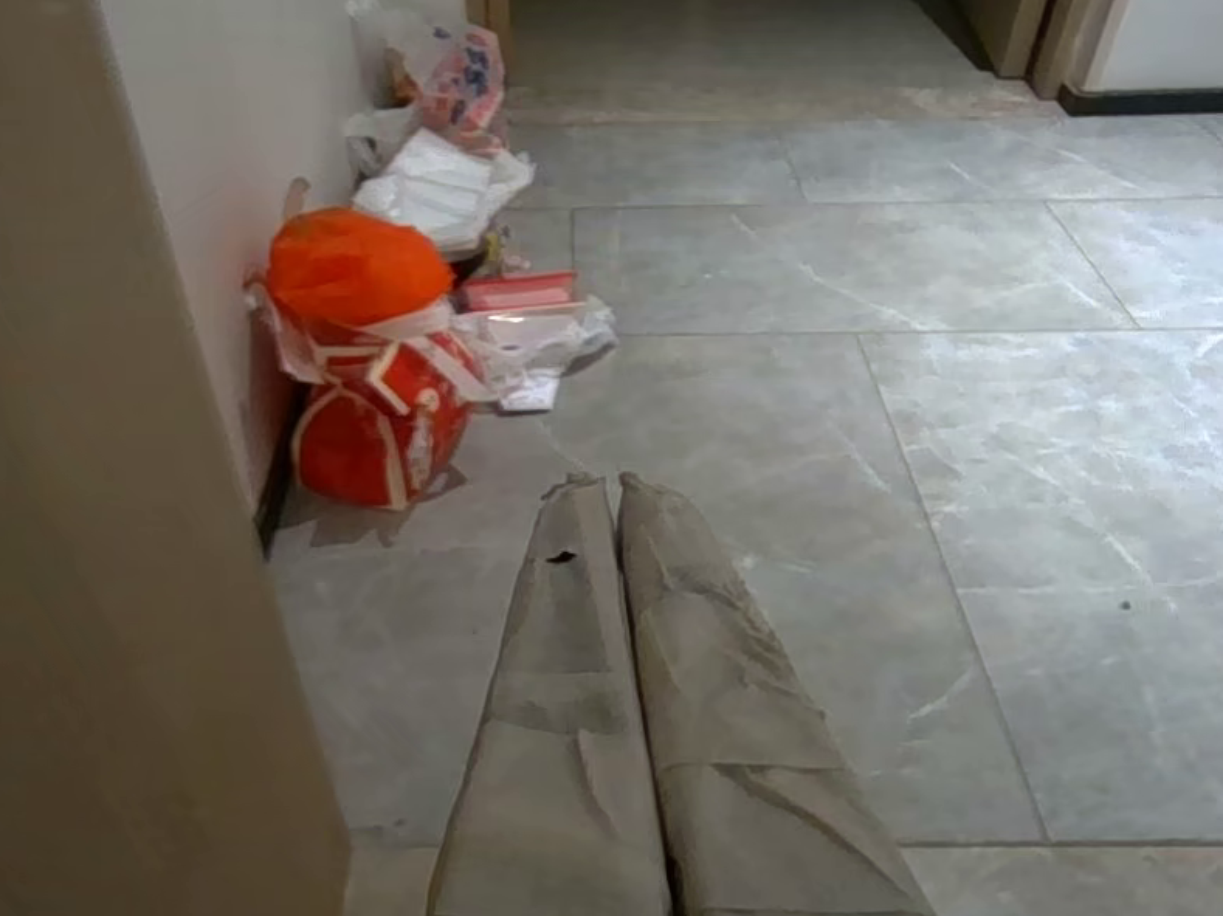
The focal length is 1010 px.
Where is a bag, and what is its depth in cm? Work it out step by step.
Location: (360, 279)
Endpoints: (343, 209), (409, 506)
Apparent span = √((409 − 343)² + (506 − 209)²) = 304 px
Actual span ≈ 33.8 cm
Depth = focal length × actual span ÷ apparent span = 1010 × 33.8 ÷ 304 = 112.3 cm
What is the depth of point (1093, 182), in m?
1.784
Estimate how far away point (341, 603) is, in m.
1.109
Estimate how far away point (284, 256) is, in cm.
108.5
